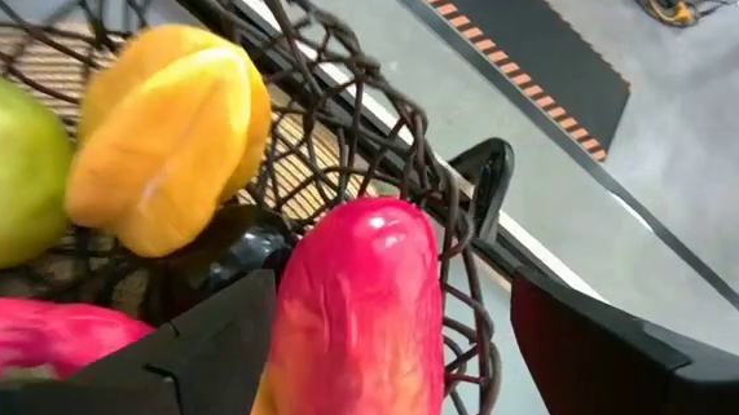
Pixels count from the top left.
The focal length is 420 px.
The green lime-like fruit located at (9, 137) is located 0.141 m from the end effector's fingertips.
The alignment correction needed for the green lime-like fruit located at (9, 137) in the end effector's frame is 0.129 m to the left and 0.032 m up.
